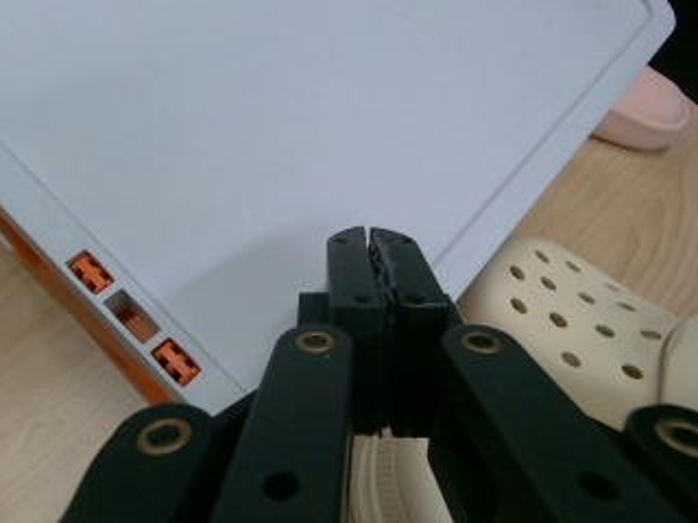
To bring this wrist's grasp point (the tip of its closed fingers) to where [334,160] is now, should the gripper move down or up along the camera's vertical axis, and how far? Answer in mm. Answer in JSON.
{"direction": "up", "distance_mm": 34}

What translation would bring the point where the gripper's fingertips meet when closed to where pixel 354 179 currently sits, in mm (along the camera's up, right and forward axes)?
(28, -2, 13)

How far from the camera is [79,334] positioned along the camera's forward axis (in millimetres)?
247

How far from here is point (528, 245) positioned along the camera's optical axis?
276 millimetres

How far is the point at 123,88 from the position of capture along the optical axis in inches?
4.55

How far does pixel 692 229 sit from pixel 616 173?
3.03 inches

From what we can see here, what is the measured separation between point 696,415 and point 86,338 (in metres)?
0.264

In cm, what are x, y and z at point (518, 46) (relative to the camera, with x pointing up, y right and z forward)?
(7.4, 5.8, 16.6)

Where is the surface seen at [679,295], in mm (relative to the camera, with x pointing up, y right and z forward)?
(-26, 252, 376)

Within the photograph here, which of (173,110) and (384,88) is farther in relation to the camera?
(384,88)

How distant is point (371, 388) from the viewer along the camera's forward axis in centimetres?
8.2

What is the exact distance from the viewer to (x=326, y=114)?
13.1cm

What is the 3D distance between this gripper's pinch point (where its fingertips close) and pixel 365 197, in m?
0.026

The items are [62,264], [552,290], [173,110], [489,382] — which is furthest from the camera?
[552,290]

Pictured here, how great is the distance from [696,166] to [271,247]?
48.9cm

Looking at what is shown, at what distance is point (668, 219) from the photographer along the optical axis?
0.411 m

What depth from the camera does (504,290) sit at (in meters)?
0.252

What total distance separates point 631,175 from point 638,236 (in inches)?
2.52

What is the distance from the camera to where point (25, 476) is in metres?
0.213

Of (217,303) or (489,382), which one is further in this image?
(217,303)

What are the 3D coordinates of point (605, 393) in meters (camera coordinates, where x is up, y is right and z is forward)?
(-0.063, 0.123, 0.234)

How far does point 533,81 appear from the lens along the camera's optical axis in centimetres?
16.1

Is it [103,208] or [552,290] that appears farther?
[552,290]

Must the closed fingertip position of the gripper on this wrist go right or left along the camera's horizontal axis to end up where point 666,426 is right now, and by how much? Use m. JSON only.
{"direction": "right", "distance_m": 0.035}

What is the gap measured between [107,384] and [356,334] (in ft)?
0.698

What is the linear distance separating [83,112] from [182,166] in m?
0.027

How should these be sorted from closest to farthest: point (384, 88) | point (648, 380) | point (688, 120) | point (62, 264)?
point (62, 264) < point (384, 88) < point (648, 380) < point (688, 120)
